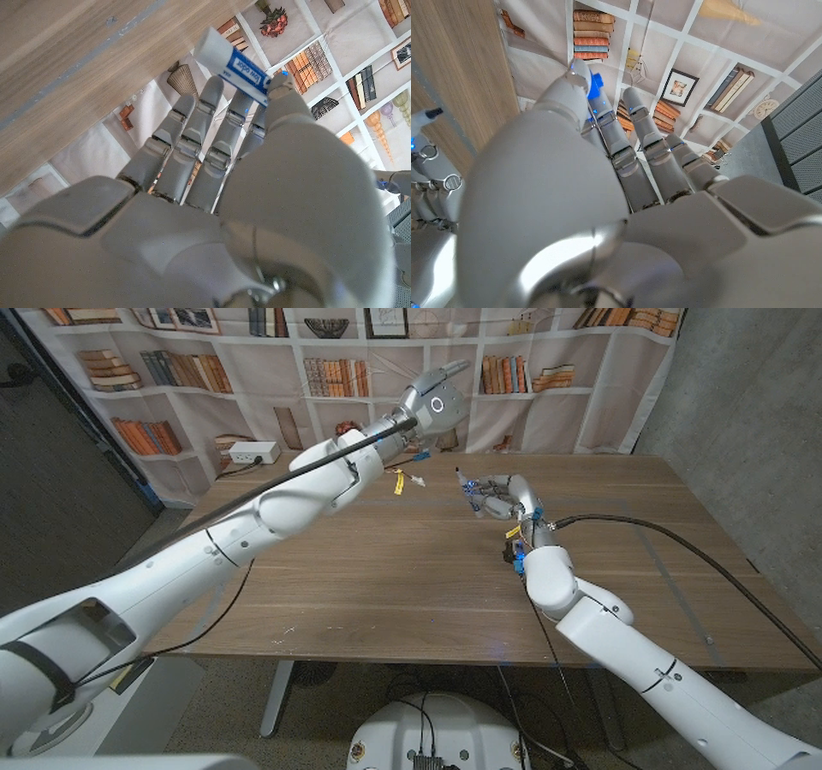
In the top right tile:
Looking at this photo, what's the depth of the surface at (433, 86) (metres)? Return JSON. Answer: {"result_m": 0.391}
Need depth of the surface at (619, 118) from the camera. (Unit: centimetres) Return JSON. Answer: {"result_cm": 77.0}
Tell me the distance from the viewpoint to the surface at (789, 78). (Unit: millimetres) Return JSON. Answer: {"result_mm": 527}
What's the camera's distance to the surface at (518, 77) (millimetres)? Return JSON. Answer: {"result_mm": 672}
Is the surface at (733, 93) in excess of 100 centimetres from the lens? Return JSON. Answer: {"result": false}
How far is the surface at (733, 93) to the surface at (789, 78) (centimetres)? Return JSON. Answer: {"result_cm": 13.8}
